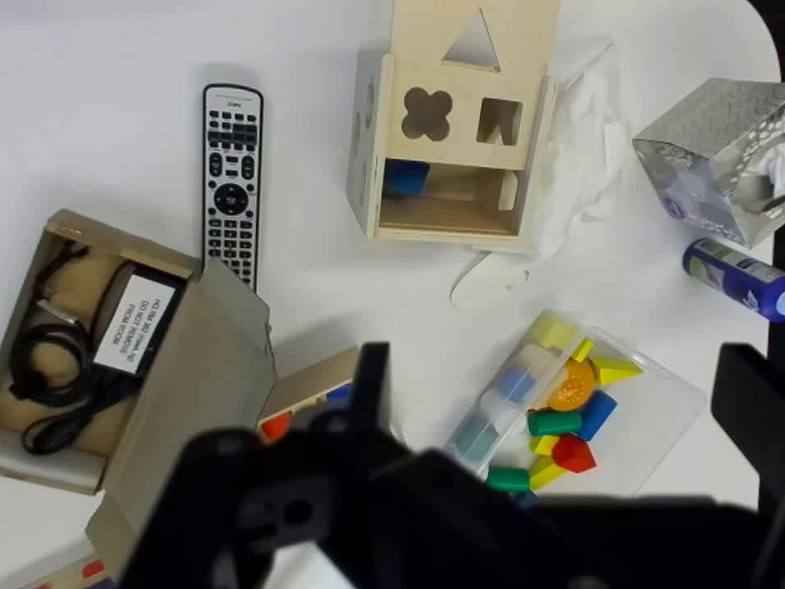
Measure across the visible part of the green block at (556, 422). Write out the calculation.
True size ≈ 6.7 cm
Edges: (528, 424), (580, 421)
Size in the image = sqrt((580 - 528)^2 + (424 - 421)^2) = 52 px
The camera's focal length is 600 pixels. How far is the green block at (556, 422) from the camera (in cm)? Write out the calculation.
Depth = focal length * true size / size in the image = 600 * 6.7 / 52 = 77.3 cm
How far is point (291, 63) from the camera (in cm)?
54.8
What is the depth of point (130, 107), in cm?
52.9
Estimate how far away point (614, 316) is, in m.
0.743
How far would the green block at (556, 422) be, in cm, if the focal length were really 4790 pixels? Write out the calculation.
Depth = focal length * true size / size in the image = 4790 * 6.7 / 52 = 617.2 cm
